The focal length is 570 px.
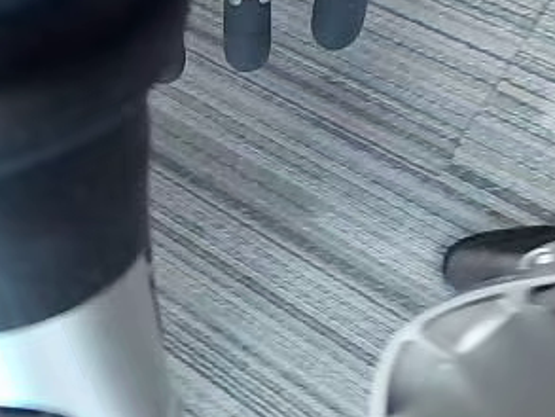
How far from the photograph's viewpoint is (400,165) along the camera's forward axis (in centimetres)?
56.7

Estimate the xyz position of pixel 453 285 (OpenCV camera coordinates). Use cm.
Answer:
(15.4, 6.8, 56.0)

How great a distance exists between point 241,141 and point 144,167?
1.775 ft

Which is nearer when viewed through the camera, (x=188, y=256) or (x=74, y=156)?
(x=74, y=156)

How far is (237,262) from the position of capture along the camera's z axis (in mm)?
616

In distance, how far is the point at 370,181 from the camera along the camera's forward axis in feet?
1.887

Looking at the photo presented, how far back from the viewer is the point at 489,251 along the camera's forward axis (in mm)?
526

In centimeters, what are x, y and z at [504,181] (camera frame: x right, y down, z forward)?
(19.4, -2.5, 55.2)

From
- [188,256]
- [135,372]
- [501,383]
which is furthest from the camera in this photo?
[188,256]

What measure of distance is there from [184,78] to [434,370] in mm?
528

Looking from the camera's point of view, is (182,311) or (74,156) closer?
(74,156)

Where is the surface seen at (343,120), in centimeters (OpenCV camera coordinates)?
(6.1, -8.5, 57.1)

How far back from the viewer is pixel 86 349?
6.0cm

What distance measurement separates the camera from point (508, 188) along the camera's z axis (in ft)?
1.815

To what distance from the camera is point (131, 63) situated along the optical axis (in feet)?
0.160

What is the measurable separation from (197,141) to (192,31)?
115mm

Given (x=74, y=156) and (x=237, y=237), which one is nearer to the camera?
(x=74, y=156)

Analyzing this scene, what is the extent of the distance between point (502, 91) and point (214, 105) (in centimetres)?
26.2

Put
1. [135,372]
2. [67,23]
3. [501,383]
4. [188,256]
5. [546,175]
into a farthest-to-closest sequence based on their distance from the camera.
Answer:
1. [188,256]
2. [546,175]
3. [501,383]
4. [135,372]
5. [67,23]

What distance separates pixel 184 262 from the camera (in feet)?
2.068

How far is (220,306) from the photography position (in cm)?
62.8

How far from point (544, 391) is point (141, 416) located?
0.218ft

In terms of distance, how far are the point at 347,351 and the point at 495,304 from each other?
455 millimetres
